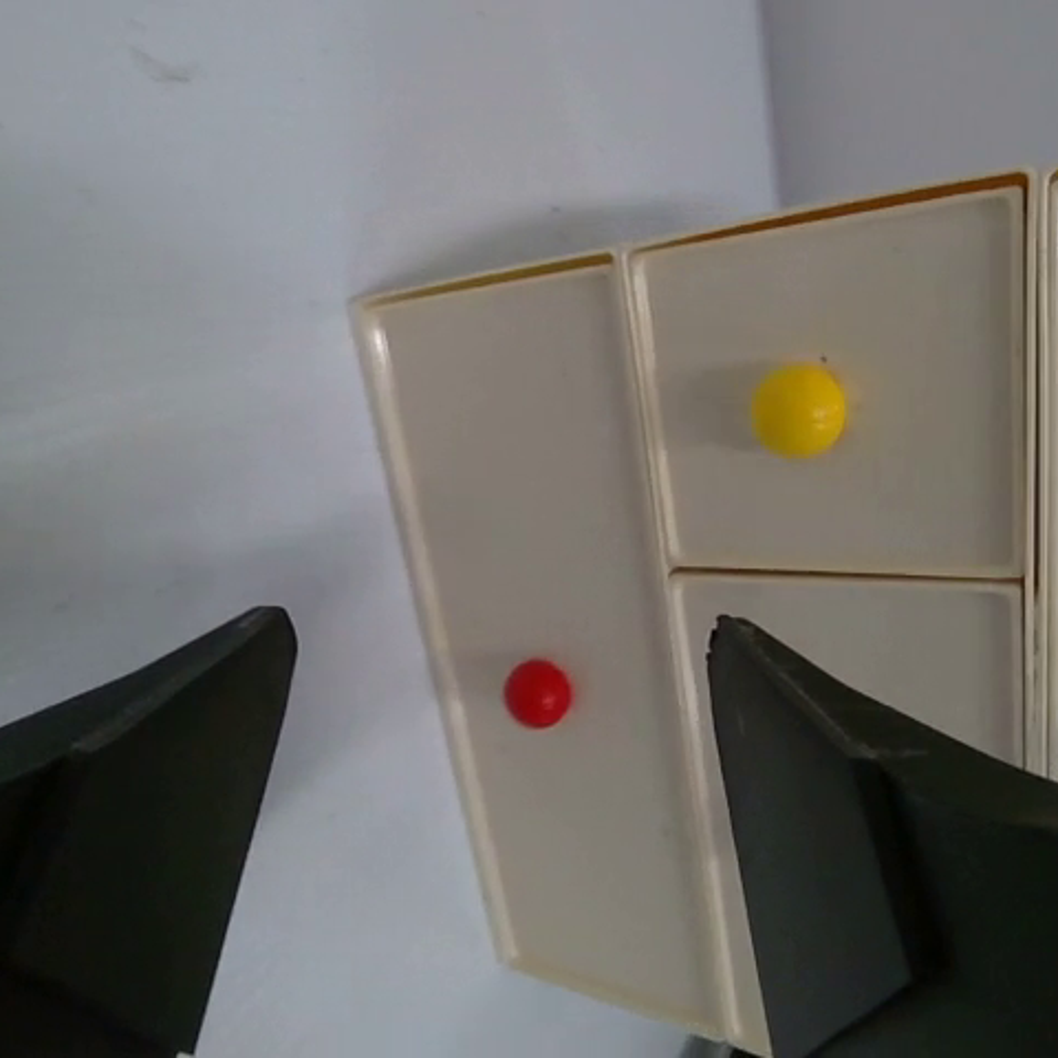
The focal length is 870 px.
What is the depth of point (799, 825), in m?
0.098
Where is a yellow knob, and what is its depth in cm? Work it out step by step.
Pixel: (799, 402)
Endpoints: (752, 411), (845, 411)
Size in the image = 845 - 752 = 93 px
Real size ≈ 1.9 cm
Depth = focal length · real size / size in the image = 870 · 1.9 / 93 = 17.8 cm
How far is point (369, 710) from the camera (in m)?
0.243
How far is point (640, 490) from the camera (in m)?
0.211
